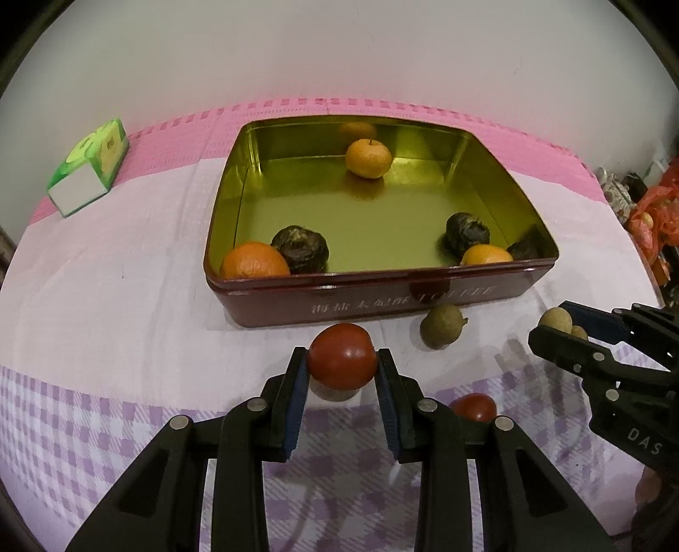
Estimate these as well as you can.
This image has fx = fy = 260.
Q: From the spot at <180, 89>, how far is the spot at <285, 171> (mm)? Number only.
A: 280
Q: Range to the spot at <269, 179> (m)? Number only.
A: 0.222
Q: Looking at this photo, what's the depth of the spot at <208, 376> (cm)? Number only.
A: 13.7
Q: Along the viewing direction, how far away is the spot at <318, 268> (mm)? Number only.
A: 165
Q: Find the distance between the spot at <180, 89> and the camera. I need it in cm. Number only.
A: 26.2
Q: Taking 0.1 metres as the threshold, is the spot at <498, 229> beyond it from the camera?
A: yes
